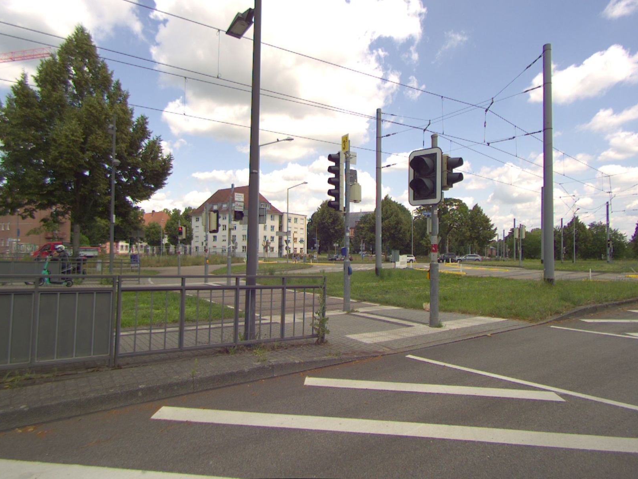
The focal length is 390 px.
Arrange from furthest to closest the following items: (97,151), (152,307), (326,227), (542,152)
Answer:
1. (326,227)
2. (97,151)
3. (542,152)
4. (152,307)

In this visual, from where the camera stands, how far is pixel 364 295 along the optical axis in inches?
467

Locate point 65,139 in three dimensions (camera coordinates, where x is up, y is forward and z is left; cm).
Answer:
(506, 1999, 1329)

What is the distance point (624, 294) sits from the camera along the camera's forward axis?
11039mm

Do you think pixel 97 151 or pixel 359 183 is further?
pixel 97 151

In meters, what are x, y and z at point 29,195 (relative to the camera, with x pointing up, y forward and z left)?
(2.49, 22.20, 17.02)

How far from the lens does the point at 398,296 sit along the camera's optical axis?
35.7ft

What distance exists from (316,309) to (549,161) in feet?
36.1

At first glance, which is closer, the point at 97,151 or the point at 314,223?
the point at 97,151

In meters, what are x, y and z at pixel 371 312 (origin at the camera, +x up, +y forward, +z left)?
(-1.55, 8.76, -1.15)

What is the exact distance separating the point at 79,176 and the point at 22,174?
3631 millimetres

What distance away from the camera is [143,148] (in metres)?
25.5

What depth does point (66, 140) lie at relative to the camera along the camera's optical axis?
1995 centimetres

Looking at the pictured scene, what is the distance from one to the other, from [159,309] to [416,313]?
221 inches

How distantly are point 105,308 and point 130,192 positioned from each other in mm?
19363

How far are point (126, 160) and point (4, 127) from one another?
21.0 ft

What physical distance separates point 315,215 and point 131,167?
53.3 metres

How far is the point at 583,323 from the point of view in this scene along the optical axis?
7.73 m

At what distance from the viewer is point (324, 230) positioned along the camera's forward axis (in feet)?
261

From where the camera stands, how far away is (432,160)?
7248mm

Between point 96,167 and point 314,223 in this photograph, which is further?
point 314,223

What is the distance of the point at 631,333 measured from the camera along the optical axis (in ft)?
23.0

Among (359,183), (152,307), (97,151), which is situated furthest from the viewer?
(97,151)
